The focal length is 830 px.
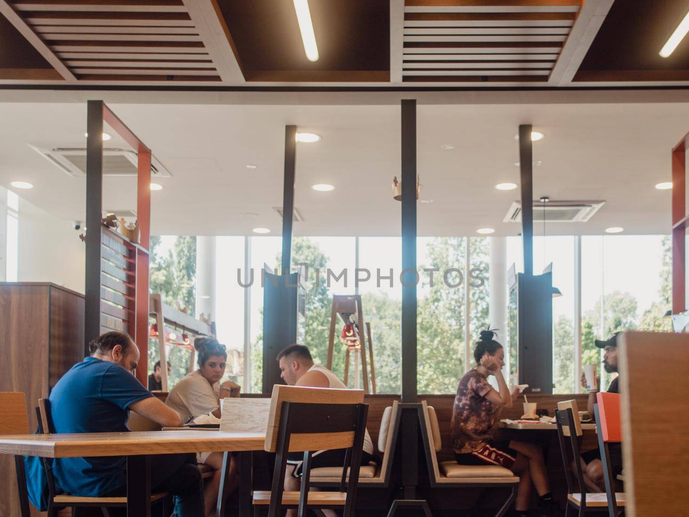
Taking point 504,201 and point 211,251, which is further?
point 211,251

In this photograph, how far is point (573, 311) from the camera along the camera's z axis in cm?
1438

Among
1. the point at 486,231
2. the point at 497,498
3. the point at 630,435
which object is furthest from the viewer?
the point at 486,231

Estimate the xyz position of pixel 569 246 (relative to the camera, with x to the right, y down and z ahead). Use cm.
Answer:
(387, -21, 1430)

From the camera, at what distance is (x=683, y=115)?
21.7 ft

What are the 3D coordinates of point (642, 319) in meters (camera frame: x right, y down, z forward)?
(4.93, 1.01, 13.71)

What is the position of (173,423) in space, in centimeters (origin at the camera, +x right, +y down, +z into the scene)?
(-66, 64, 322)

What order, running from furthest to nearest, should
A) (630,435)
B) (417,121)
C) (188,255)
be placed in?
1. (188,255)
2. (417,121)
3. (630,435)

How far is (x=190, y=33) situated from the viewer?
17.6 ft

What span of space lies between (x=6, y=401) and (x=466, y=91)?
4175 millimetres

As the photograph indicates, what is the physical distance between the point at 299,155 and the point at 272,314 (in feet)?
5.46

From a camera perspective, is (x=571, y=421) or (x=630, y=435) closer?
(x=630, y=435)

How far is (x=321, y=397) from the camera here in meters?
2.37

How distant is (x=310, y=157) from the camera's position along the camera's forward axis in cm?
796

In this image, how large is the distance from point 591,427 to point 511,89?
8.46 feet

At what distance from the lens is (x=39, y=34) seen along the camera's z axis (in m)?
5.42

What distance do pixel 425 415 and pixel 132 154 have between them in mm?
4010

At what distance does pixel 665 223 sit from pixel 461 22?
6.48 meters

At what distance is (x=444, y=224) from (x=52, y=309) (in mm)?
6474

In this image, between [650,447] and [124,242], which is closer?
[650,447]

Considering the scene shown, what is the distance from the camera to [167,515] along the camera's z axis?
5055 millimetres

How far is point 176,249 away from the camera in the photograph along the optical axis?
49.0 ft

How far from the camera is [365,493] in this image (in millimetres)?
5791
